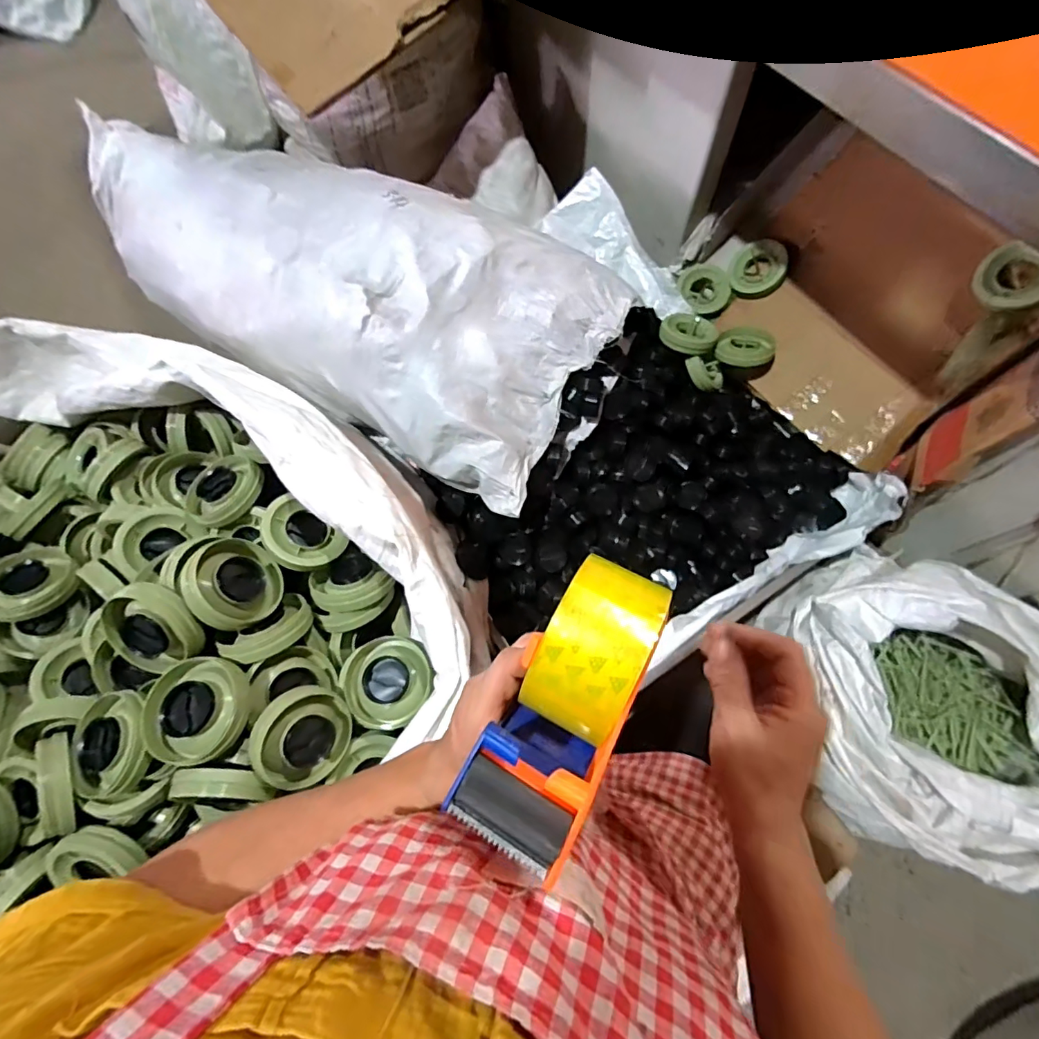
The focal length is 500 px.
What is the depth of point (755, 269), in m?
1.222
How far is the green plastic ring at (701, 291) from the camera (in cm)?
128.0
